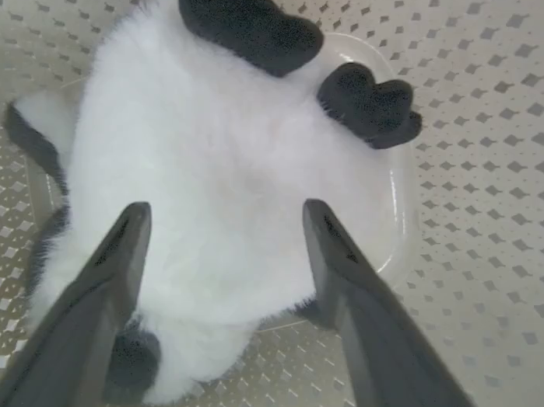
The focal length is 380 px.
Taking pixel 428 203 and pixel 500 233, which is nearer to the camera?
pixel 500 233

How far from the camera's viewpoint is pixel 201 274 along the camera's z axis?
14.6cm

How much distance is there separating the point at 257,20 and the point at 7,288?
7.00 inches

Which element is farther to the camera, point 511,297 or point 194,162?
point 511,297

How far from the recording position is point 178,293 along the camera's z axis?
0.483 ft

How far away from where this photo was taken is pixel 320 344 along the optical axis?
0.250m

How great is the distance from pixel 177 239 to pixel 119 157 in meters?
0.038

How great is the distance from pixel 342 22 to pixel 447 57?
6.1 cm

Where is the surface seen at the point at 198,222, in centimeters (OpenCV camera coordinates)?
(-2.8, 0.7, 14.0)

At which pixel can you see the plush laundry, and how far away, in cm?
[210,153], 13.7 cm

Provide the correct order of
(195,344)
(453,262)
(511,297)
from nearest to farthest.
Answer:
(195,344)
(511,297)
(453,262)

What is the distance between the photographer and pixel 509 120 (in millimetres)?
196

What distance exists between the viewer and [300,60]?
145 millimetres

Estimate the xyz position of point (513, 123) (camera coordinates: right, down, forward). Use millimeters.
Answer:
(117, -39, 194)

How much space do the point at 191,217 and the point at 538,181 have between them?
163mm

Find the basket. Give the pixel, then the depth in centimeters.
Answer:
[482, 114], 21.0 centimeters

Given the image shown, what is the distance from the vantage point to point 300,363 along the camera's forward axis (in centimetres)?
23.5

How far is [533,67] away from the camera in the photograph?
174mm

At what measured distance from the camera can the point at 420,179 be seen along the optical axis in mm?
262
